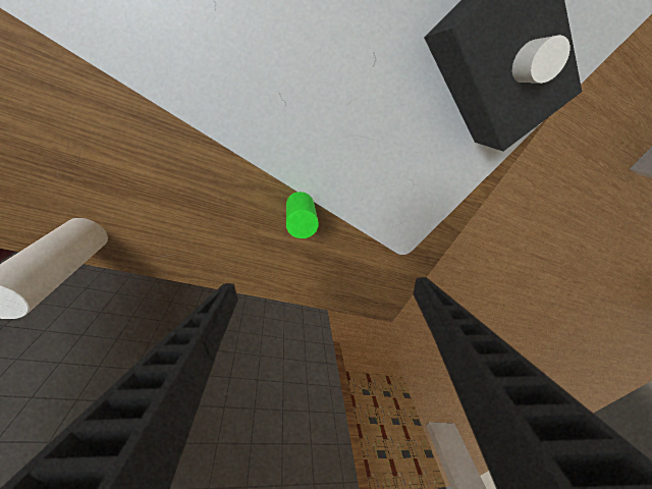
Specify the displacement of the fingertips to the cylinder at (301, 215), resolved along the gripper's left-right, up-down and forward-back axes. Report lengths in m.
left by 0.017, up by 0.004, forward by 0.078

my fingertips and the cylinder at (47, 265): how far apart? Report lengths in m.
0.188

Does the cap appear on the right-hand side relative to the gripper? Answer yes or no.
Yes

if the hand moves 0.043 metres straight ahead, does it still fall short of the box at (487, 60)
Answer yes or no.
Yes

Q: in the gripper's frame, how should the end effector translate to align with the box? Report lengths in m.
right by 0.099, up by 0.100

